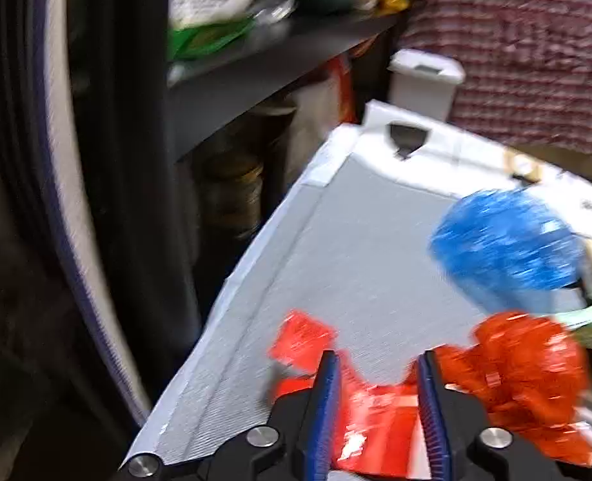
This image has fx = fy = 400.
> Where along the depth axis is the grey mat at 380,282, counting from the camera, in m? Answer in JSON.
{"value_m": 0.292}
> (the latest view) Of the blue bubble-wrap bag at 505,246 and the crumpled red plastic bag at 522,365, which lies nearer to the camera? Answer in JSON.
{"value": "crumpled red plastic bag"}
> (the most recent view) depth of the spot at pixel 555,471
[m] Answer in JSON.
{"value_m": 0.056}
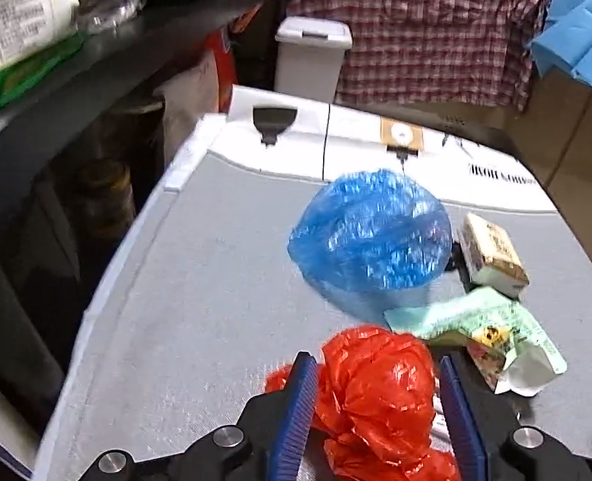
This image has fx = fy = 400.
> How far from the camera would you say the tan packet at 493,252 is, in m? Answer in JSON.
{"value_m": 0.307}
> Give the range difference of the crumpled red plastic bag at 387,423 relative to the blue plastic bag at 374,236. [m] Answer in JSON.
{"value_m": -0.132}
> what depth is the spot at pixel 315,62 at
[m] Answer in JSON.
{"value_m": 0.951}
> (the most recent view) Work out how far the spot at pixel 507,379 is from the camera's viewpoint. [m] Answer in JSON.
{"value_m": 0.217}
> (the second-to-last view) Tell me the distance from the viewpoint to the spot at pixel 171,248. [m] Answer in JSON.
{"value_m": 0.208}
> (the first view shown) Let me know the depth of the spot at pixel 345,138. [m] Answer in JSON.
{"value_m": 0.504}
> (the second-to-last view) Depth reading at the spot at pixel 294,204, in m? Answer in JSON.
{"value_m": 0.366}
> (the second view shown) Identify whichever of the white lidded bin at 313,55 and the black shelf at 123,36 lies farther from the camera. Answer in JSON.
{"value": "white lidded bin"}
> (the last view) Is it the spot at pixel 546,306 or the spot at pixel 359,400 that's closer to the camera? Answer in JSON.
{"value": "spot at pixel 359,400"}
